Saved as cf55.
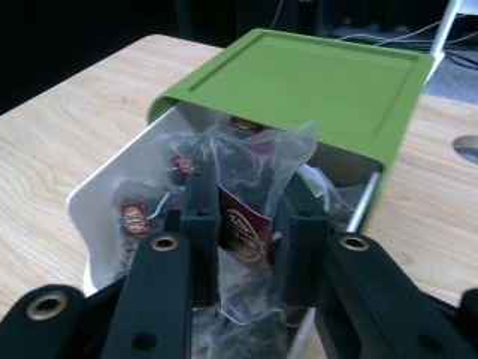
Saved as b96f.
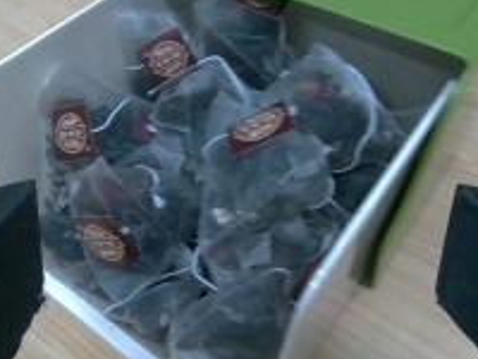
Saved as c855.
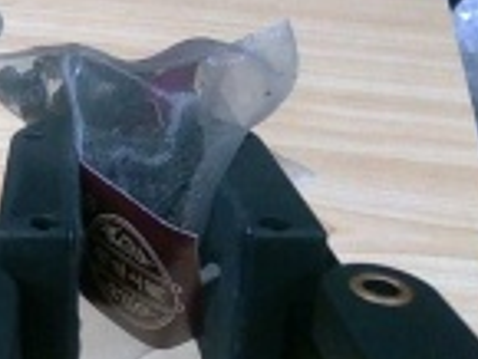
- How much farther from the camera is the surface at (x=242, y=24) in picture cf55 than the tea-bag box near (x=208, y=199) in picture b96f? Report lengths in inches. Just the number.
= 44.8
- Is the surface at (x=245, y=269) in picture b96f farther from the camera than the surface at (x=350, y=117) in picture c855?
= no
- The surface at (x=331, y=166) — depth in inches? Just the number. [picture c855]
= 12.5
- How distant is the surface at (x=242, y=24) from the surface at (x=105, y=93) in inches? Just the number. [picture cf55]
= 39.1
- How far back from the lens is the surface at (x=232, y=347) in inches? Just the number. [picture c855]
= 3.2
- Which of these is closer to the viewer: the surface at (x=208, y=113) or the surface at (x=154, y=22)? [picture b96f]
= surface at (x=208, y=113)
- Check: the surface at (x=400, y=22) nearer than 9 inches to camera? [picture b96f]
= yes
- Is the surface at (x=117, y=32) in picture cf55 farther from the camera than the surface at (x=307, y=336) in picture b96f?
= yes
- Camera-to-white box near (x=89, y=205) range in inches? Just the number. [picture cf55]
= 7.1
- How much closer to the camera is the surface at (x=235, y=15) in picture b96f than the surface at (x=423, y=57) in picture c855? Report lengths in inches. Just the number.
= 6.8
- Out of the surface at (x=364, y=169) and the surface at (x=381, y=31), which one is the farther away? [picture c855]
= surface at (x=381, y=31)
